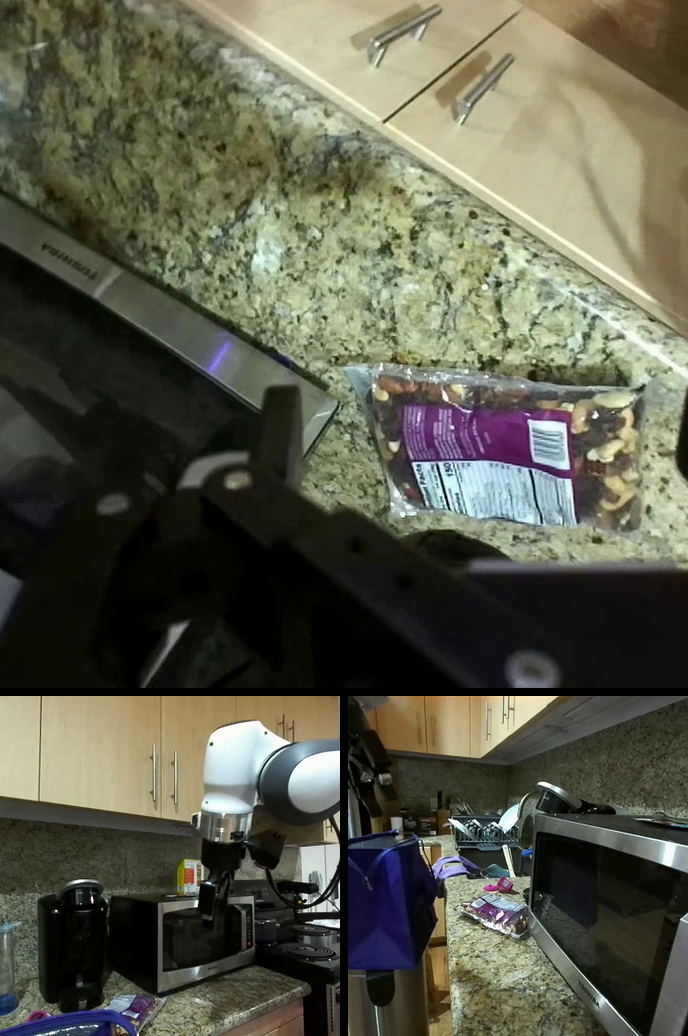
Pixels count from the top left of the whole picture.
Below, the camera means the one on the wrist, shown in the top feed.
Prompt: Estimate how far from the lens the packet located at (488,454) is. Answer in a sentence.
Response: Looking through the camera, the packet located at (488,454) is about 0.494 meters away.

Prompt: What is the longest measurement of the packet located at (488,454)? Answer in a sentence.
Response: Measured end to end, the packet located at (488,454) is approximately 0.187 meters.

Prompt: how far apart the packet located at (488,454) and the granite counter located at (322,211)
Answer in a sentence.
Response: A string stretched from the packet located at (488,454) to the granite counter located at (322,211) would measure 0.206 meters.

